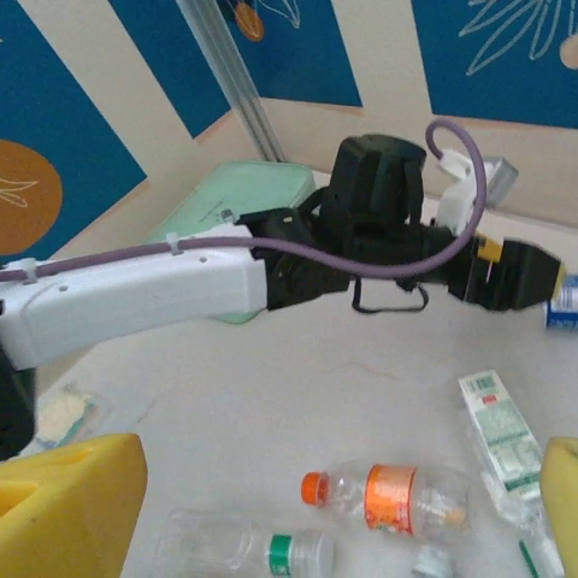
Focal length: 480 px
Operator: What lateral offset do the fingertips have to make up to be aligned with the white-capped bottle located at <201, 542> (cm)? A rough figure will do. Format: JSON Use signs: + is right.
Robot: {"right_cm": -13}
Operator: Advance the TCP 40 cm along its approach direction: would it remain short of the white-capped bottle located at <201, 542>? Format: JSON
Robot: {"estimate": false}
